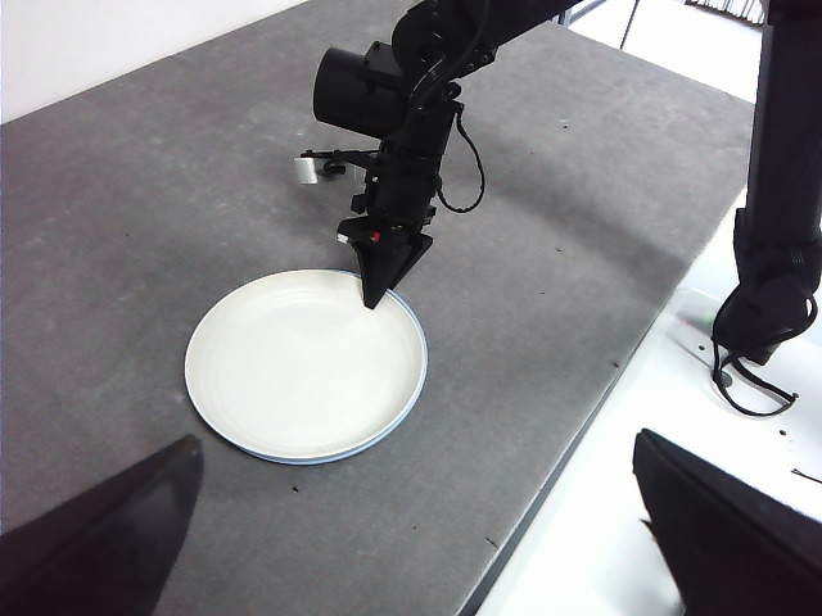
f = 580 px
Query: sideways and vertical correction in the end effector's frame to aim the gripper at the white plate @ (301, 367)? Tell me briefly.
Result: It's 11.1 centimetres left and 16.7 centimetres down.
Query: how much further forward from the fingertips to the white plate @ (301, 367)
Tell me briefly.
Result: Roughly 37.6 centimetres.
